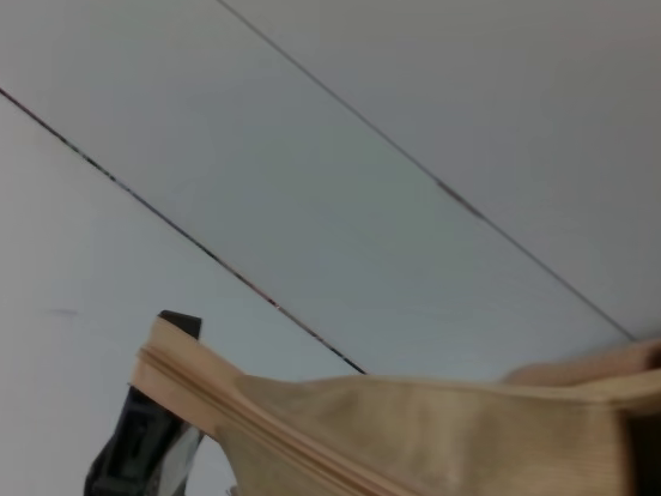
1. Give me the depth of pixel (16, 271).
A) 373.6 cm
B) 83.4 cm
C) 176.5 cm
B
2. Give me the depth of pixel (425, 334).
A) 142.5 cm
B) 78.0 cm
B
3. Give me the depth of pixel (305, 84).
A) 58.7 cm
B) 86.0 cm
A
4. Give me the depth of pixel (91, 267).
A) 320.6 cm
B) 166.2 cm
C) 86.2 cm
C
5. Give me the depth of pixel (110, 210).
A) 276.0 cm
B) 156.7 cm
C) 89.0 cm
C
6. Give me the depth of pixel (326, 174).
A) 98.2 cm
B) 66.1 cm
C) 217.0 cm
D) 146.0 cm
B
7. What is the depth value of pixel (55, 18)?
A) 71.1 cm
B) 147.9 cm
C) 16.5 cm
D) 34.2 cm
A
